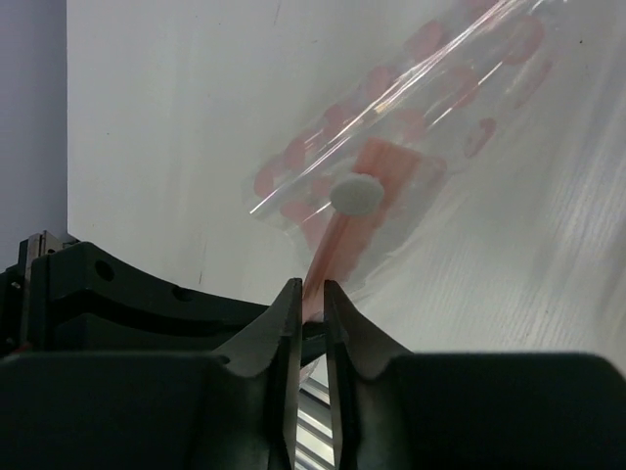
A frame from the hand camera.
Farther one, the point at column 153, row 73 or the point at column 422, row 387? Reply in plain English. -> Farther: the point at column 153, row 73
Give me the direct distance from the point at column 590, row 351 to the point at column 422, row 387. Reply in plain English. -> Roughly 28.4 cm.
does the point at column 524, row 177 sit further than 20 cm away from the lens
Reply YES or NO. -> YES
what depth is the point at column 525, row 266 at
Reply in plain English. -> The depth is 26.2 cm.
